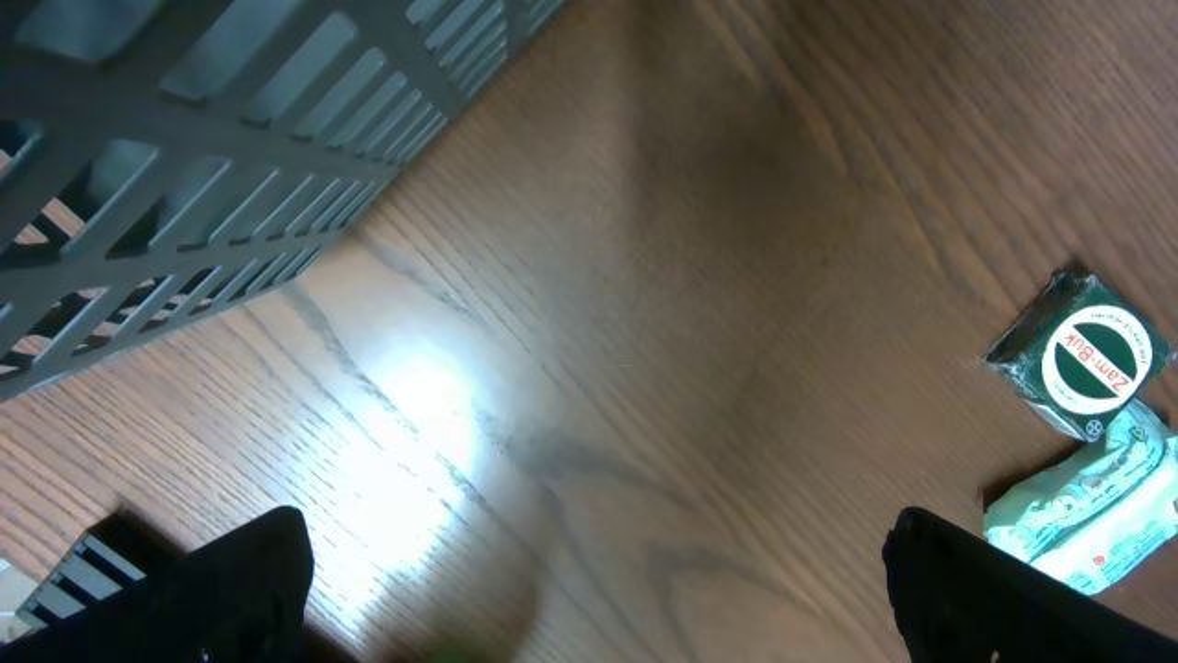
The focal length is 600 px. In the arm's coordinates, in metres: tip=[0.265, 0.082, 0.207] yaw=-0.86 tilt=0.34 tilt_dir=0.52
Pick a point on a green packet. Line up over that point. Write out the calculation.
Green packet: pixel (1081, 356)
Going straight down, the gripper lands at: (563, 348)
Gap right in the picture: about 0.259 m
Gap up in the picture: about 0.001 m
Picture right, in the arm's axes = (cos(yaw), sin(yaw)) = (cos(-0.86), sin(-0.86)) = (0.652, -0.758)
Picture up, in the arm's axes = (-sin(yaw), cos(yaw)) = (0.758, 0.652)
Move = gap right * picture right + gap up * picture up = 0.259 * (0.652, -0.758) + 0.001 * (0.758, 0.652) = (0.170, -0.196) m
New position = tip + move = (0.265, 0.082) + (0.170, -0.196) = (0.435, -0.114) m
Length of the move = sqrt(0.170^2 + (-0.196)^2) = 0.259 m
Lined up before moving (within 0.02 m)? 0.259 >= 0.02, so no
